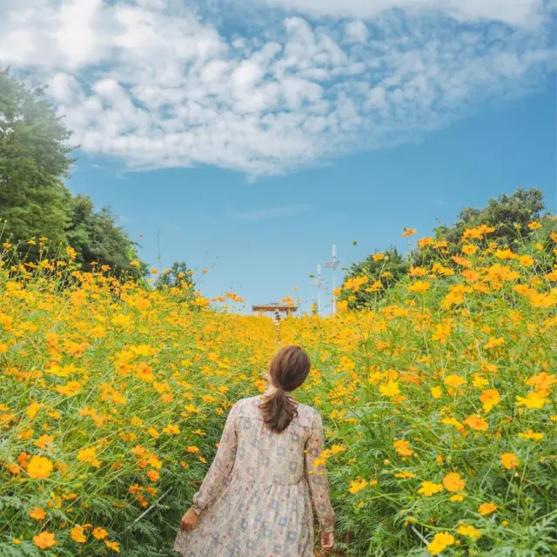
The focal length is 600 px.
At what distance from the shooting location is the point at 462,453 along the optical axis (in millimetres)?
2164

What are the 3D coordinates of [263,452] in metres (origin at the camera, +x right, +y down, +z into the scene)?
(-0.07, 0.84, 2.89)

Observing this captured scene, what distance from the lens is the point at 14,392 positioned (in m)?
2.63

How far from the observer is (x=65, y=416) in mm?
2754

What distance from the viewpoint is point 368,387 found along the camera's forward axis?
9.92 ft

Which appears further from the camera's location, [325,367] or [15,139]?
[15,139]

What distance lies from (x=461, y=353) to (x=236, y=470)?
1.25m

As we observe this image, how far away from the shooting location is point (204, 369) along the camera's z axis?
439 cm

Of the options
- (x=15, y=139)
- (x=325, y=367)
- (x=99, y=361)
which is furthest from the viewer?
(x=15, y=139)

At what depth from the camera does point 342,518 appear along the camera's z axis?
11.4ft

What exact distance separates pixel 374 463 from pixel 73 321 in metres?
2.69

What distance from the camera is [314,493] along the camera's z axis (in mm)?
2920

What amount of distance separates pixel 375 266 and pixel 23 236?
1748 cm

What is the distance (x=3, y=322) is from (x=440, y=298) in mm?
2846

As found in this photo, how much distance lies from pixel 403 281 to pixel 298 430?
6.15 ft

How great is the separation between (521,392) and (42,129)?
88.7ft

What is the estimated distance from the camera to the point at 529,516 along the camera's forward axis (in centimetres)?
189

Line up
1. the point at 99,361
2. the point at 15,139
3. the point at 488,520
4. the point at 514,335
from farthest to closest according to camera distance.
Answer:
the point at 15,139 > the point at 99,361 > the point at 514,335 > the point at 488,520

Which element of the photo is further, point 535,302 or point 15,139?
point 15,139

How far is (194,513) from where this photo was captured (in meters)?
2.95

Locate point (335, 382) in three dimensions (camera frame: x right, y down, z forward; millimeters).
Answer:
(354, 646, 3709)

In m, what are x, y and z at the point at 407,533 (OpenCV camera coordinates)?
(0.59, 1.16, 2.72)

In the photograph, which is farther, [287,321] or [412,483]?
[287,321]
